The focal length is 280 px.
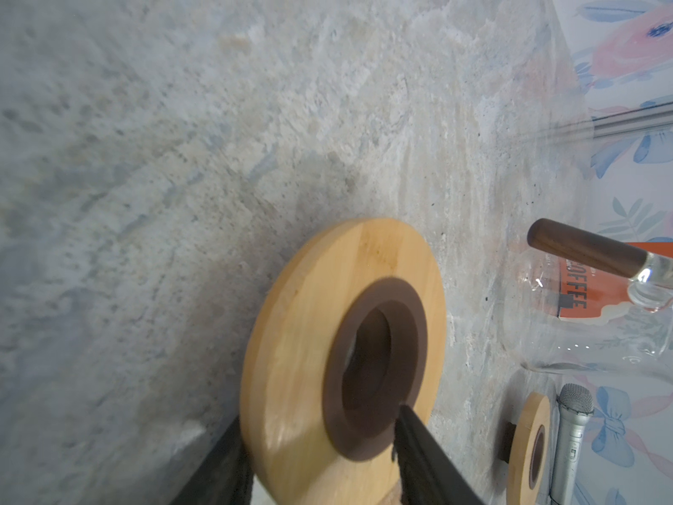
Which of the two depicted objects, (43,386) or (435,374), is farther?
(435,374)

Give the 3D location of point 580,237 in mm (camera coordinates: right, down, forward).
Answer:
(171, -9, 205)

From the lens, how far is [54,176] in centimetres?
6.0

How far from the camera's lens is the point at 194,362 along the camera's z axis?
0.269 feet

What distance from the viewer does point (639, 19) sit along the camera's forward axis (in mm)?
374

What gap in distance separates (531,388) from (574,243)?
0.264 metres

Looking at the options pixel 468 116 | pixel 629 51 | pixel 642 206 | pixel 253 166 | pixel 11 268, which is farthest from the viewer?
pixel 642 206

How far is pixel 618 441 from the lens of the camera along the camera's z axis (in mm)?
591

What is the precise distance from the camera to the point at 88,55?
0.063 m

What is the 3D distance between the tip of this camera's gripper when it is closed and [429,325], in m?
0.055

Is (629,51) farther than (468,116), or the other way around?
(629,51)

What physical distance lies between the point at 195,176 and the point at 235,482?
7.6cm

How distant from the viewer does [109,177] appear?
0.217ft

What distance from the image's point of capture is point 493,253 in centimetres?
25.1

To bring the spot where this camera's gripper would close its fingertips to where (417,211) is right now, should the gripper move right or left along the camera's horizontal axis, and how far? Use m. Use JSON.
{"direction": "right", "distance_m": 0.049}

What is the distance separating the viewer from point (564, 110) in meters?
0.406

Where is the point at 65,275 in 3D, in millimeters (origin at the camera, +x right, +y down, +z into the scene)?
(-61, 5, 62)

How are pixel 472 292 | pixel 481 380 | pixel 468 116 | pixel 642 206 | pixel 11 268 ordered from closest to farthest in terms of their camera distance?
pixel 11 268 < pixel 468 116 < pixel 472 292 < pixel 481 380 < pixel 642 206

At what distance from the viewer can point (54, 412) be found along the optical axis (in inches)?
2.42

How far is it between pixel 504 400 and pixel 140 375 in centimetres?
34.4

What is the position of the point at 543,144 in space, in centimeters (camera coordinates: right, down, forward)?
(24.0, -11.7, 33.9)

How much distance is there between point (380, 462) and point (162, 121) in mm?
123

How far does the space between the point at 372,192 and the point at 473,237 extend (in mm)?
122

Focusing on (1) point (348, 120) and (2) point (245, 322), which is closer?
(2) point (245, 322)

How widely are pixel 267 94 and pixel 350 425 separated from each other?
104mm

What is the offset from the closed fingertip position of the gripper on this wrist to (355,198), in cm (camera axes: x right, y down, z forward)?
(1.2, -7.5, 3.3)

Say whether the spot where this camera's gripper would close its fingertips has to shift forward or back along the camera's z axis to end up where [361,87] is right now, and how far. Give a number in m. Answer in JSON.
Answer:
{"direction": "forward", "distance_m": 0.032}
